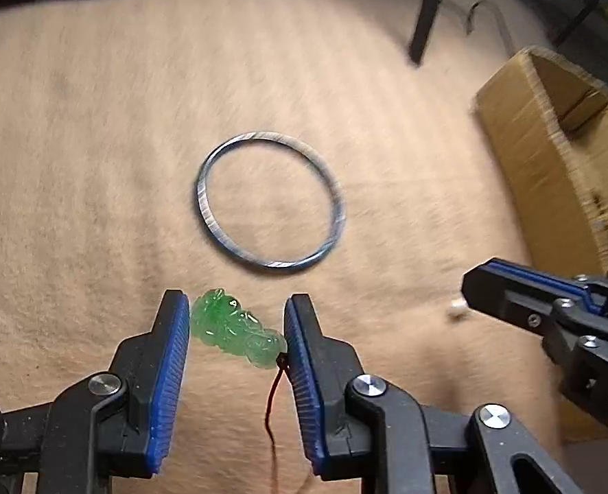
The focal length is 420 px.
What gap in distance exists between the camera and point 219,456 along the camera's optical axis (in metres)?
0.144

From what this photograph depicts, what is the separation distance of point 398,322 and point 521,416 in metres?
0.104

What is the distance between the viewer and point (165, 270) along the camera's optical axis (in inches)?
6.44

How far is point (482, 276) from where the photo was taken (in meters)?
0.163

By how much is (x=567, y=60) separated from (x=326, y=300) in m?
1.837

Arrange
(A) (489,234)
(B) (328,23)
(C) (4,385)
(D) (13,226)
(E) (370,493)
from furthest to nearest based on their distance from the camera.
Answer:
(B) (328,23) → (A) (489,234) → (D) (13,226) → (C) (4,385) → (E) (370,493)

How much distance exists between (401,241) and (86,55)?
0.638ft

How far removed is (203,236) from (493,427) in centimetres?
13.7

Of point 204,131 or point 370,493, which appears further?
point 204,131

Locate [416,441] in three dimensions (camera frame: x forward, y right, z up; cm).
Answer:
(7.1, 2.2, -3.6)

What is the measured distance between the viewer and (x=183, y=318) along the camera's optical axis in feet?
0.370

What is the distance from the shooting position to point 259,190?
196 mm

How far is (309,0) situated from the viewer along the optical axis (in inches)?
11.01

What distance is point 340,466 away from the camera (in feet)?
0.244

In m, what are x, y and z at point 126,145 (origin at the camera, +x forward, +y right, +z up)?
(0.177, -0.080, 0.046)

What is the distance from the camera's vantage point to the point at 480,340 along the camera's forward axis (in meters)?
0.213

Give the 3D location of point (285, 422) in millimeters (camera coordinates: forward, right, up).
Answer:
(159, -5, -70)

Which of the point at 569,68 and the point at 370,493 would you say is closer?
the point at 370,493

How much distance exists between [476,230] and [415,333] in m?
0.085

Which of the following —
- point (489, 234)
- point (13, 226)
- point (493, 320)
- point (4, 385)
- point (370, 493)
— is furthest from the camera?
point (489, 234)

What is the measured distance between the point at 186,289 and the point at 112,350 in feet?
0.127

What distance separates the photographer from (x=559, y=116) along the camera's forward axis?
1.080 ft

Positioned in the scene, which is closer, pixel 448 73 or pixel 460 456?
pixel 460 456
